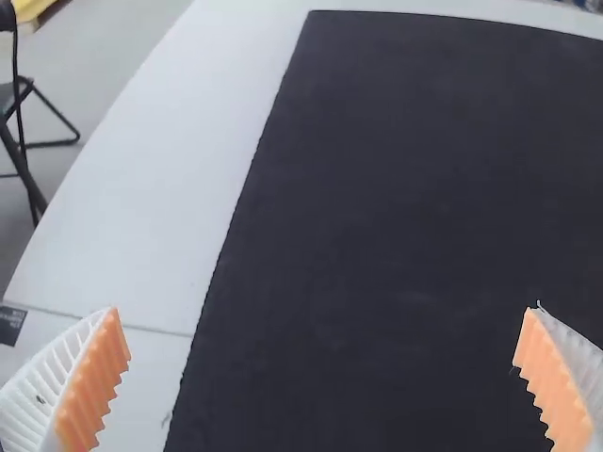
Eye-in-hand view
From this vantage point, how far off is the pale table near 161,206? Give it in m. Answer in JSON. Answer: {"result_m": 0.562}
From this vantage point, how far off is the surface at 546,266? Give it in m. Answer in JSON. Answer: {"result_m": 0.450}
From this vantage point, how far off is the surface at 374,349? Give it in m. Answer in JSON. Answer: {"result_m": 0.410}
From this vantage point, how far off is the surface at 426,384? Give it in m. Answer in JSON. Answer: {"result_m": 0.385}
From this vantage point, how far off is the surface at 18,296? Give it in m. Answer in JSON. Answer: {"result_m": 0.485}
